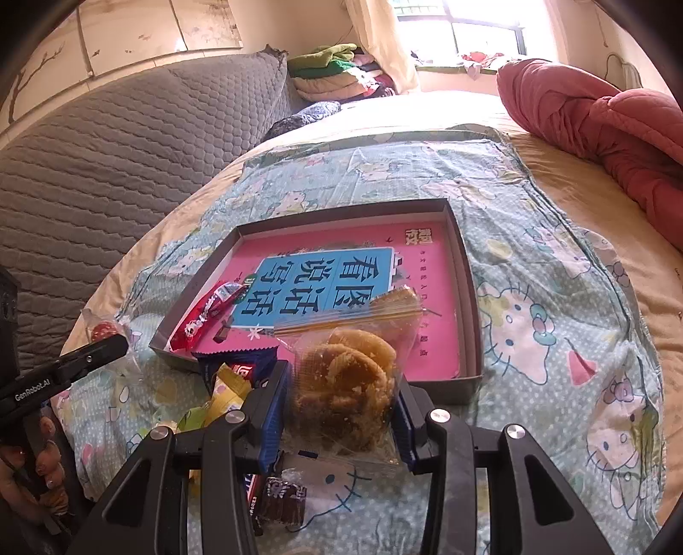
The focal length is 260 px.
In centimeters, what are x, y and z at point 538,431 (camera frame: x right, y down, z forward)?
(12.6, 8.4, 11.4)

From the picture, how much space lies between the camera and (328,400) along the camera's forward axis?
0.090 meters

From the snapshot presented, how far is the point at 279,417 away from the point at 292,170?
593 mm

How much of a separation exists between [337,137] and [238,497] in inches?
32.93

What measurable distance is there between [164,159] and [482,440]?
3.157ft

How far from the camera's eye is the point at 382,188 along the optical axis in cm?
39.0

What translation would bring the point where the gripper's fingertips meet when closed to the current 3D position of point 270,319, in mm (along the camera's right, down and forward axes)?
(-67, -17, 119)

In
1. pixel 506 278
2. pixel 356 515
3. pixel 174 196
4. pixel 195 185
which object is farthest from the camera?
pixel 195 185

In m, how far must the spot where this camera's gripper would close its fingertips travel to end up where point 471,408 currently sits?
0.091

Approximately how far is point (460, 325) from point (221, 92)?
1.277 m

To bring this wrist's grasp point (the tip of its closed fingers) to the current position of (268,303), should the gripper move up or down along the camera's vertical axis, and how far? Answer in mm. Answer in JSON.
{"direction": "up", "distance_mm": 32}

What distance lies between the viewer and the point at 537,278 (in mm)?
205

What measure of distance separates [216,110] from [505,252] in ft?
3.766

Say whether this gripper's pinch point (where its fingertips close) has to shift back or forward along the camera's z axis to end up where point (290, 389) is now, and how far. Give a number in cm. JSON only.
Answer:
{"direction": "back", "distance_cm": 2.8}

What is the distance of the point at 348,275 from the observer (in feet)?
0.871

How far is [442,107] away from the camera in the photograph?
0.778 m

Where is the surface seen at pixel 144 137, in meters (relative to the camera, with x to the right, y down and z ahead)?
(-0.611, -0.508, 0.535)

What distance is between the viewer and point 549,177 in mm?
320

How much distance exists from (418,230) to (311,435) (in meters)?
0.259

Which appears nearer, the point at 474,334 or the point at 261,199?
the point at 474,334

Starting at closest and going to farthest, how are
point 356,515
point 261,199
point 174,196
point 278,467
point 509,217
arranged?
point 356,515, point 278,467, point 509,217, point 261,199, point 174,196

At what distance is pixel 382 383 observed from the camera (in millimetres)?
89

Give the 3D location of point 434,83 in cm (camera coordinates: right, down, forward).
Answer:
(93.8, -210.7, 177.8)

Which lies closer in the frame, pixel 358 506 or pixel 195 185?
pixel 358 506

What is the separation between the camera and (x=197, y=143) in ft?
2.412

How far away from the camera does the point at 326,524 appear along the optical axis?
0.116m

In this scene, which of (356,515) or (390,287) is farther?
(390,287)
